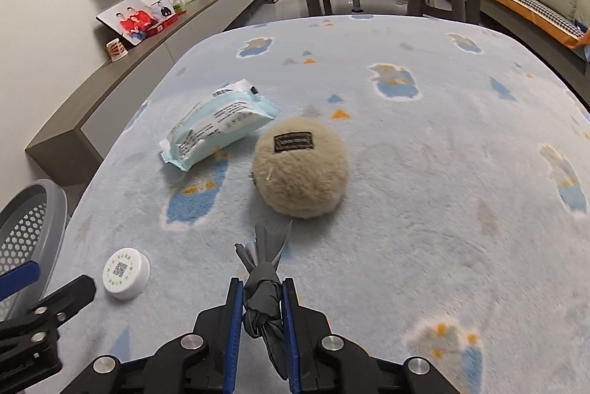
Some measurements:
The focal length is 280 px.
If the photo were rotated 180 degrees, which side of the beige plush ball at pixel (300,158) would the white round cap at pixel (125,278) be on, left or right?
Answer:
Right.
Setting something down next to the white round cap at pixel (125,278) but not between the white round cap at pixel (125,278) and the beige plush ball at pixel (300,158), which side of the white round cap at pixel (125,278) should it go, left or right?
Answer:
Left.
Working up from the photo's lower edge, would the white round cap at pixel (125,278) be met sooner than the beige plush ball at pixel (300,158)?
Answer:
Yes.
